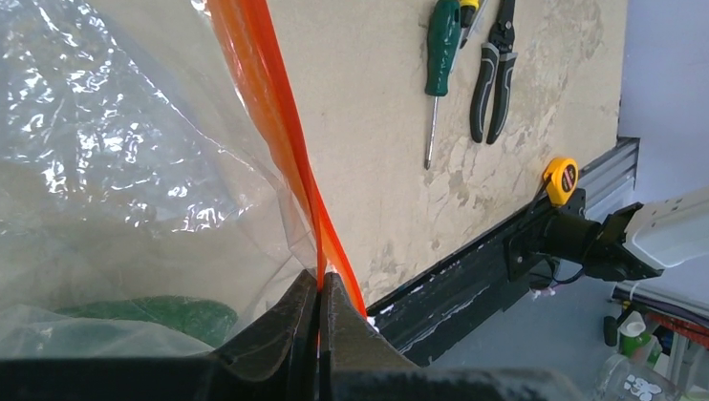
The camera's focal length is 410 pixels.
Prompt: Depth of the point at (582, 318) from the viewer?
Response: ~76.0 cm.

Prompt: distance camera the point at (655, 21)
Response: ~65.3 cm.

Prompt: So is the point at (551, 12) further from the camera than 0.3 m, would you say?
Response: Yep.

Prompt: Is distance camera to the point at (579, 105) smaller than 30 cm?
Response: Nope.

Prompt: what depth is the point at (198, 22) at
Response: ~27.7 cm.

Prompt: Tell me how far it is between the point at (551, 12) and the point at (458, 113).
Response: ~19.9 cm.

